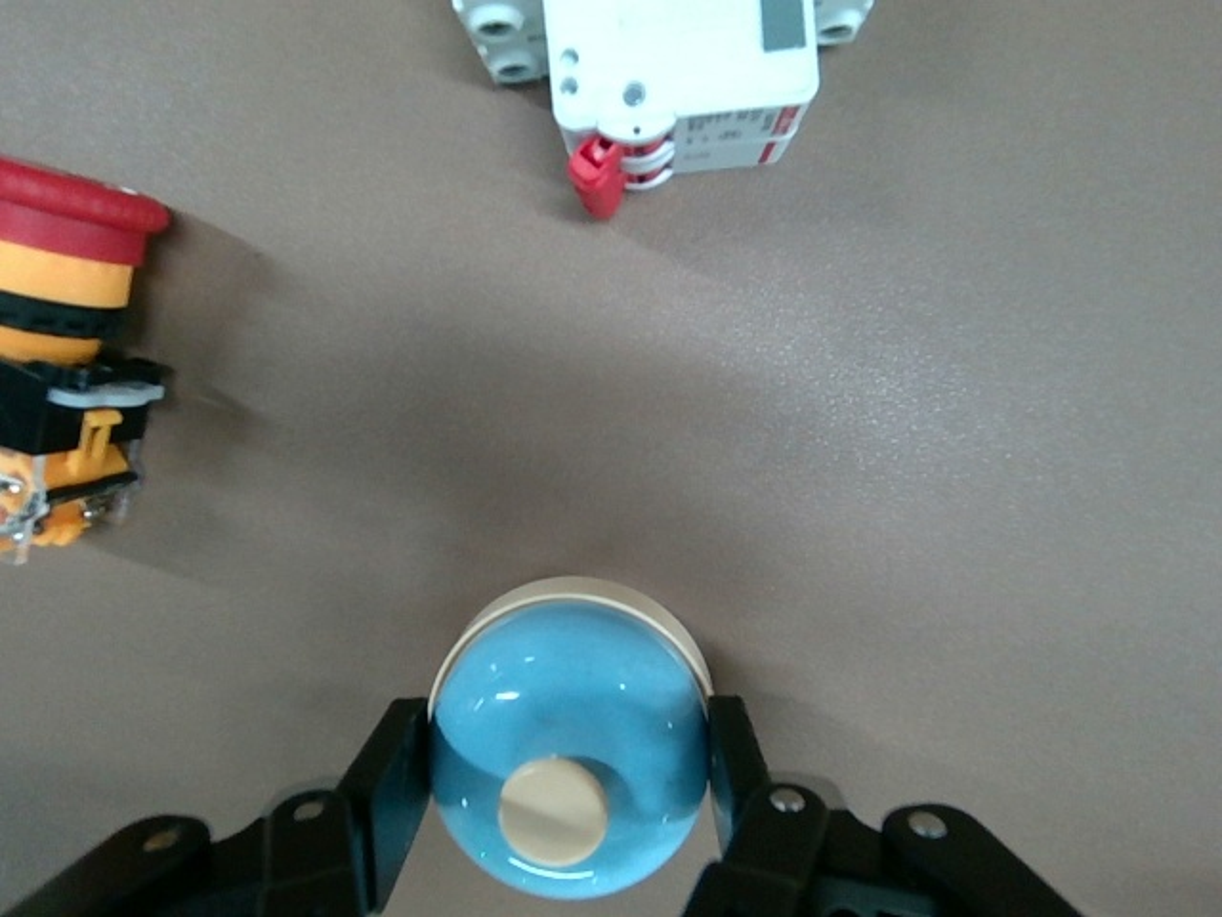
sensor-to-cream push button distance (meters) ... 0.130
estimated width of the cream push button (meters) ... 0.019
